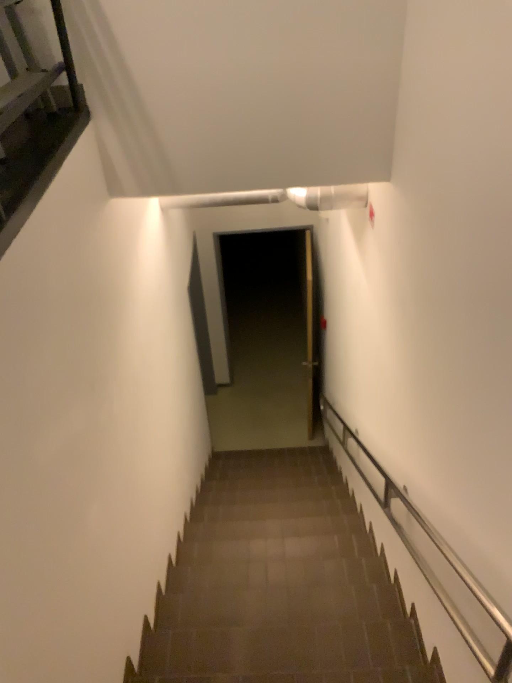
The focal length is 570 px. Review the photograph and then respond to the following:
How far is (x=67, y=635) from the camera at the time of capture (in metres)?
1.60

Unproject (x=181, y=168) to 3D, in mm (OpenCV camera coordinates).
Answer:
(-306, -692, 2391)

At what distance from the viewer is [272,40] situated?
211cm

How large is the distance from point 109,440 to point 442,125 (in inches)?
62.3

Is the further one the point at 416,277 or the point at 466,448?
the point at 416,277

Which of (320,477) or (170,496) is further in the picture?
(320,477)

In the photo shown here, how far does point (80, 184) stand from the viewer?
81.1 inches

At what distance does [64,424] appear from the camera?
1705 mm

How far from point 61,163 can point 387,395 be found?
182 cm

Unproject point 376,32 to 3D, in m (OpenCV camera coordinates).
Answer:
(0.45, -1.11, 2.11)

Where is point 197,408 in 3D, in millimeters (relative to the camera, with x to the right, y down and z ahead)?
(-485, 623, 4832)

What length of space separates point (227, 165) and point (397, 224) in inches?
29.3

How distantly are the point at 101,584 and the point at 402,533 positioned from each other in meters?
1.32

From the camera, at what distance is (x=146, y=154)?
2363mm

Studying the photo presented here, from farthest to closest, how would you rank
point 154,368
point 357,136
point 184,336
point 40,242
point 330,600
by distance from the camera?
1. point 184,336
2. point 154,368
3. point 330,600
4. point 357,136
5. point 40,242

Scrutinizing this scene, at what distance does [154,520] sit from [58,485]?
1372 millimetres

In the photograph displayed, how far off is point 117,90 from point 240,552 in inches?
97.5

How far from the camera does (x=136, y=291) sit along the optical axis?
2.89 m

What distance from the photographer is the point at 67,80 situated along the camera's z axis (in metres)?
2.02

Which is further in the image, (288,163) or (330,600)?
(330,600)

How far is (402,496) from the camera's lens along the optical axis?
2559 mm

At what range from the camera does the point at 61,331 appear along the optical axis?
1744 millimetres

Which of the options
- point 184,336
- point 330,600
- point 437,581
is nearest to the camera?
point 437,581
